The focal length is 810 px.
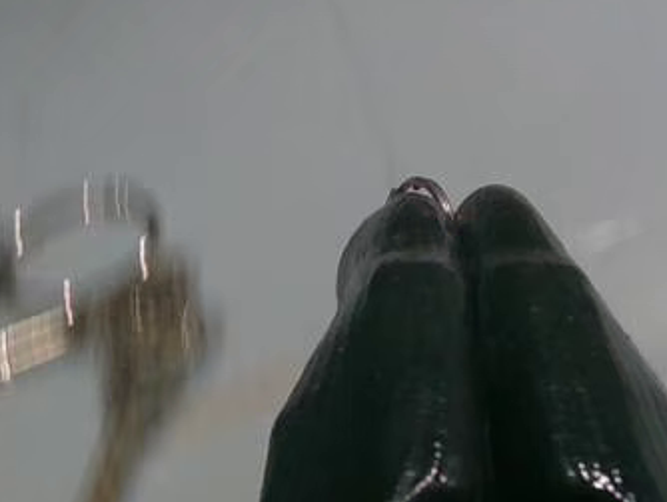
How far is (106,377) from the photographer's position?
0.562ft

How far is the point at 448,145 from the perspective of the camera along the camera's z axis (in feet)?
0.690

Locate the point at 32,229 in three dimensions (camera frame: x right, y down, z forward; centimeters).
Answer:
(-7.5, -0.6, 21.1)

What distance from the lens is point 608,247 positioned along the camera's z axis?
6.79 inches

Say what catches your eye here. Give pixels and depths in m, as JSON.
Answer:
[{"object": "keys", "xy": [62, 307], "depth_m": 0.188}]

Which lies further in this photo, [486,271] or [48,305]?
[48,305]

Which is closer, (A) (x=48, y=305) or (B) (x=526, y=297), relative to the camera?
(B) (x=526, y=297)

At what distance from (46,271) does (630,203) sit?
136 millimetres

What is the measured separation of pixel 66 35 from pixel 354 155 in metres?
0.154

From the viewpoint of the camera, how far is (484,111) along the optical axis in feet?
0.719

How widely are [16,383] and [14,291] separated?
1.10 inches

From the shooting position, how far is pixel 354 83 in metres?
0.243

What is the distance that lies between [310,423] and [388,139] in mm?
158

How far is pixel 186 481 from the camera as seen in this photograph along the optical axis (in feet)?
0.494

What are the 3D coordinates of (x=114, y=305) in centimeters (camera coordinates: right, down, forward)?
(-4.8, 1.1, 18.5)

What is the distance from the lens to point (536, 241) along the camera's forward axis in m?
0.081

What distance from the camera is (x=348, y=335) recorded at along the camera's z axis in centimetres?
6.9
